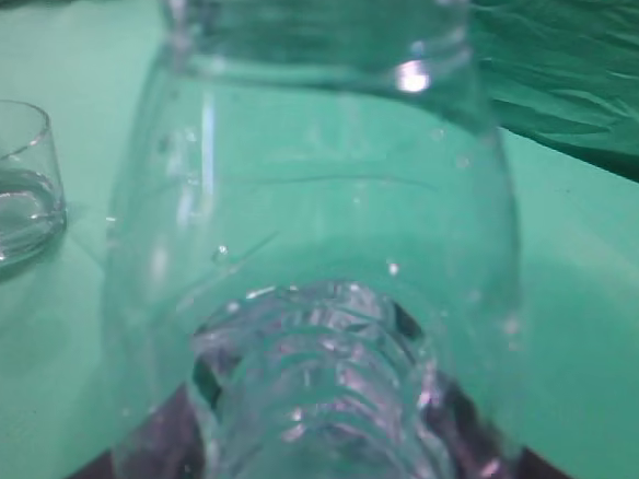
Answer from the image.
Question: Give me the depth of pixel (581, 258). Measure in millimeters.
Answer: 359 mm

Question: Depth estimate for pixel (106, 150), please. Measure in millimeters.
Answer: 445 mm

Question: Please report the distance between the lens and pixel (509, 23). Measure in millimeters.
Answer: 486 mm

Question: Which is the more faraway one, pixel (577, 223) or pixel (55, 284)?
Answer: Pixel (577, 223)

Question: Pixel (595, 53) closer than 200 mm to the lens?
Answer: No

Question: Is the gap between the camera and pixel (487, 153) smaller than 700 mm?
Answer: Yes

